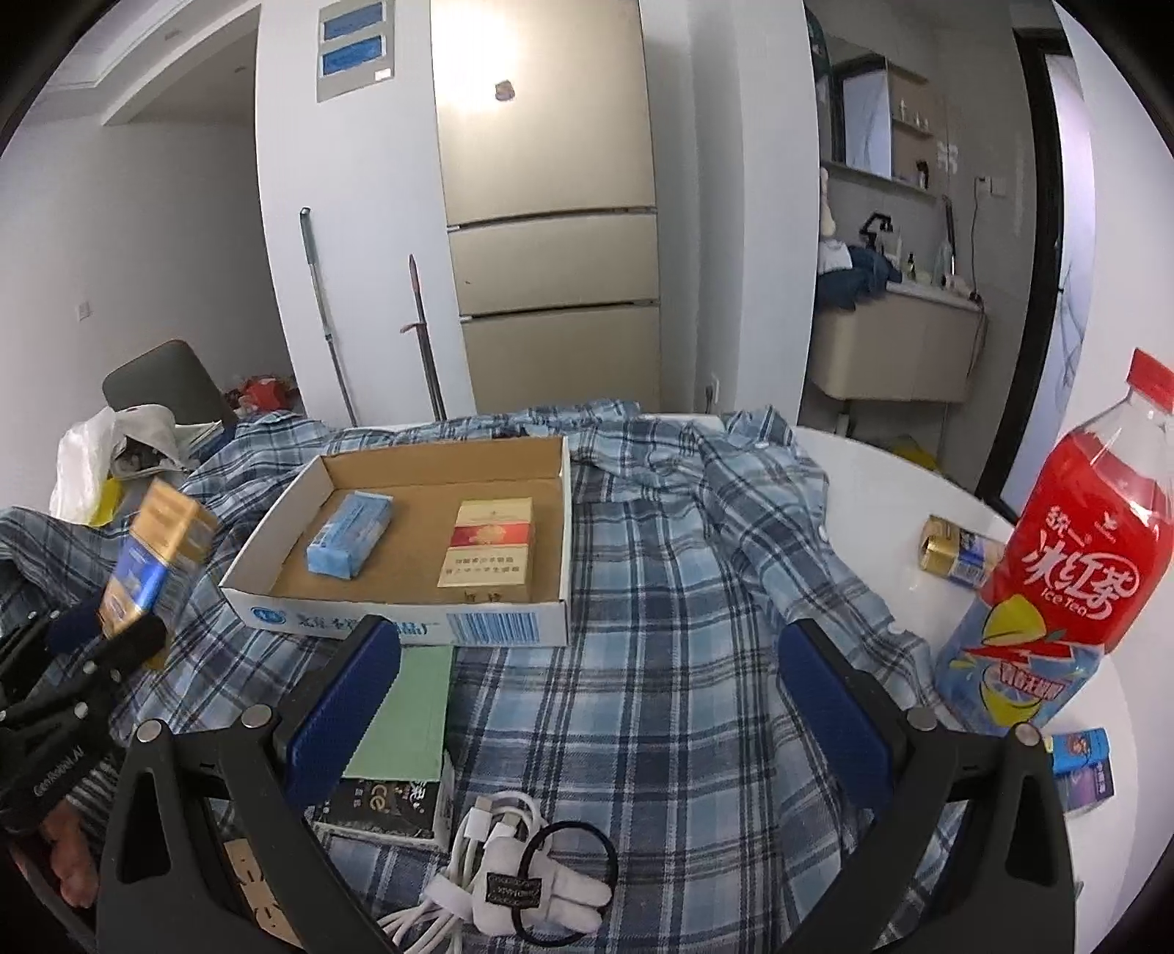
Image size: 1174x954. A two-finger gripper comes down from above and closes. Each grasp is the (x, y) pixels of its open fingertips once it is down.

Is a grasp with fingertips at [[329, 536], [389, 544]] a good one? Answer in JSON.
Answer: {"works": true}

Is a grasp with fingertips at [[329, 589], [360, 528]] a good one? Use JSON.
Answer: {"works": false, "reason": "finger_hits_object"}

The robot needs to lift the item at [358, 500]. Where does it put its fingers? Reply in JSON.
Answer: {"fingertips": [[299, 558], [387, 570]]}

